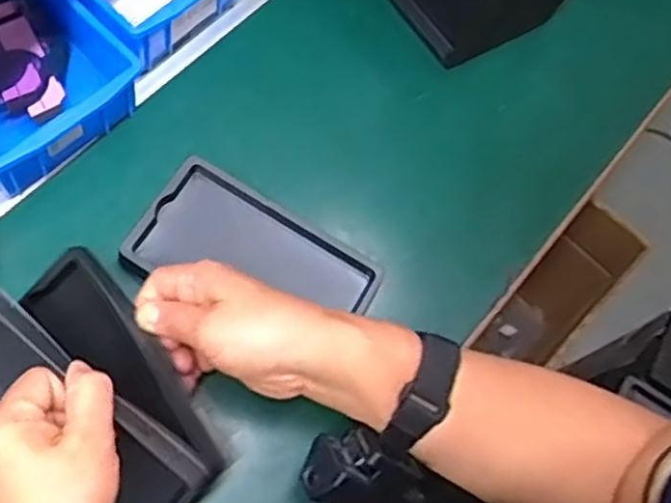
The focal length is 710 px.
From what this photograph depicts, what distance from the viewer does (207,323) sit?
381 millimetres

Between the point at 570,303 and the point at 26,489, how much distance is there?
1.048 metres

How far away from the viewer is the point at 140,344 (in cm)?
40.9

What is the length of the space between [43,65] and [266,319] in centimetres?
28.1

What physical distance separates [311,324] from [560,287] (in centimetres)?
90.0

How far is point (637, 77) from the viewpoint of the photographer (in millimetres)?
675

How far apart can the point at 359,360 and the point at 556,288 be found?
0.892 meters

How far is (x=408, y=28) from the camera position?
608mm

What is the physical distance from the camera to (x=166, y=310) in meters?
0.412

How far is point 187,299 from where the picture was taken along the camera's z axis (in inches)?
16.19

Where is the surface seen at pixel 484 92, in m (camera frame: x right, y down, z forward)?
(0.116, -0.131, 0.589)

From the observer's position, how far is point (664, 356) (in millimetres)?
787

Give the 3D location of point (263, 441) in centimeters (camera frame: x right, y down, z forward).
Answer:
(-5.0, 11.9, 47.0)

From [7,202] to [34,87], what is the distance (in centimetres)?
9.0

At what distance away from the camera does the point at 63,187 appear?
49.6 cm

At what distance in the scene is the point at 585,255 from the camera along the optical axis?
1131 millimetres

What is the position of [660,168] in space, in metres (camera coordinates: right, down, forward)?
(0.406, -0.114, 0.988)

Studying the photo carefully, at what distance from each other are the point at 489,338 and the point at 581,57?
2.173 feet
